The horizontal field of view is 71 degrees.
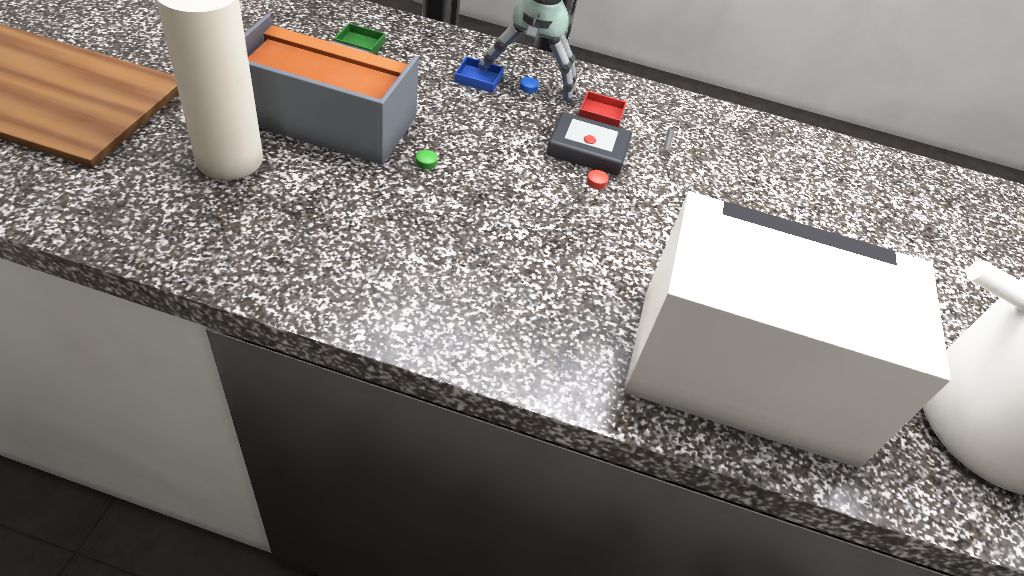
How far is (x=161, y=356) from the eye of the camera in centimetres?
106.5

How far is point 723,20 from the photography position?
9.425 ft

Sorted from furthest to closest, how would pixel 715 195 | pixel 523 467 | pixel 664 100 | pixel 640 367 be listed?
1. pixel 664 100
2. pixel 715 195
3. pixel 523 467
4. pixel 640 367

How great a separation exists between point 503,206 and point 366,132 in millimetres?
221

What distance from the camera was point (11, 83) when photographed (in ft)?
3.44

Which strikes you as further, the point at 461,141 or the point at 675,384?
the point at 461,141

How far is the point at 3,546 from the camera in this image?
149.2cm

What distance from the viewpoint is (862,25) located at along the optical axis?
2738 mm

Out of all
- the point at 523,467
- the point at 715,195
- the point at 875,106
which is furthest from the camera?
the point at 875,106

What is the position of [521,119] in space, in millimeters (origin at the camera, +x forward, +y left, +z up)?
(1185, -16, 276)

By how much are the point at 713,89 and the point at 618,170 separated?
2.16 meters

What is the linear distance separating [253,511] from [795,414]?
1.06m

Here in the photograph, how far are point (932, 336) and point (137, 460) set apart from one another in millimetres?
1355

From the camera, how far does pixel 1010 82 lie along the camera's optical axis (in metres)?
2.73

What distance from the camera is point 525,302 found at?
0.92m

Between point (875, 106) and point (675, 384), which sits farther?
point (875, 106)

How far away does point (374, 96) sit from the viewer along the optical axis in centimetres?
103.3

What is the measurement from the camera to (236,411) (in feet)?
3.60

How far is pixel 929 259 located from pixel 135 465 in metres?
1.46

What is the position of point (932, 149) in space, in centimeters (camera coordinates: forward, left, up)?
(296.9, -172.8, 56.9)

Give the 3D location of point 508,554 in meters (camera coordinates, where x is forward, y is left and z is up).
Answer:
(1.181, 0.006, -0.436)

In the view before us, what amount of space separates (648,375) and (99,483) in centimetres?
131.8

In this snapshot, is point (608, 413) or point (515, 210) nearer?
point (608, 413)
